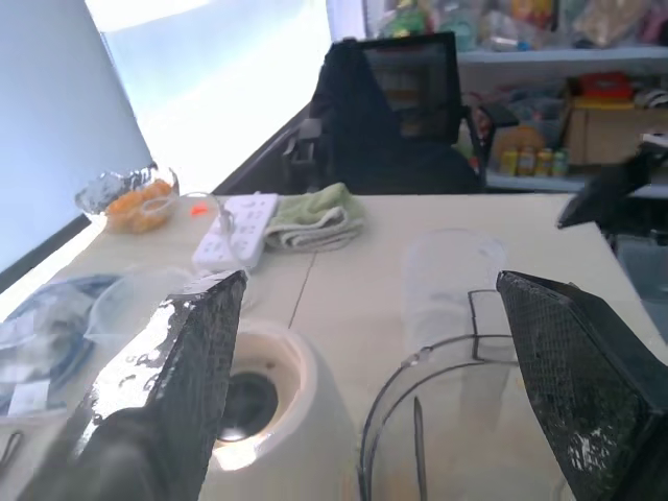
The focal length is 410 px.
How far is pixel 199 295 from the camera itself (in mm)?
77

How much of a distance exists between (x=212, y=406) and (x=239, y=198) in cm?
64.1

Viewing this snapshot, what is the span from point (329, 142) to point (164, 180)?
0.48m

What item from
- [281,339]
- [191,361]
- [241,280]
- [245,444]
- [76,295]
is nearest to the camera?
[191,361]

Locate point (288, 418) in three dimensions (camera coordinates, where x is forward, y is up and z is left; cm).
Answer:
(21.8, -9.0, 2.2)

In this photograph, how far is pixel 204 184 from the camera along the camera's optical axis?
48.18 inches

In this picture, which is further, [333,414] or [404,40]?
[404,40]

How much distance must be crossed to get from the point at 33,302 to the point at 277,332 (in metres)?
0.39

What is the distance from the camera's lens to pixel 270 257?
587 mm

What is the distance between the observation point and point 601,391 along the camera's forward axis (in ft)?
0.21

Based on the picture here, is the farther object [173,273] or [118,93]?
[118,93]

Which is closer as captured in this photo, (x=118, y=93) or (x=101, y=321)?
(x=101, y=321)

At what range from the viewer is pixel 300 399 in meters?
0.23

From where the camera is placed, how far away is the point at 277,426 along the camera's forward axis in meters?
0.21

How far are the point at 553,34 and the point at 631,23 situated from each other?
20.9 centimetres

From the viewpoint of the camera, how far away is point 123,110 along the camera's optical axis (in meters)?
0.92

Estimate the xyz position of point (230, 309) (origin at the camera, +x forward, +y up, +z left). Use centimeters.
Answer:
(9.2, -1.3, 2.2)

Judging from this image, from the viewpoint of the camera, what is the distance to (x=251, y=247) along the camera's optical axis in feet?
1.86

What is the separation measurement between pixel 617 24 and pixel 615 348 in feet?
5.23

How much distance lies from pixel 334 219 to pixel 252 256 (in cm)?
12.9

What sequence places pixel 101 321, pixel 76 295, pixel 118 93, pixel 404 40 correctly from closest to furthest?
pixel 101 321 → pixel 76 295 → pixel 118 93 → pixel 404 40

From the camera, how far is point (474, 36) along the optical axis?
1.37 meters

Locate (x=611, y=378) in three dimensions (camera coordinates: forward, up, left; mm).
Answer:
(62, -20, -43)
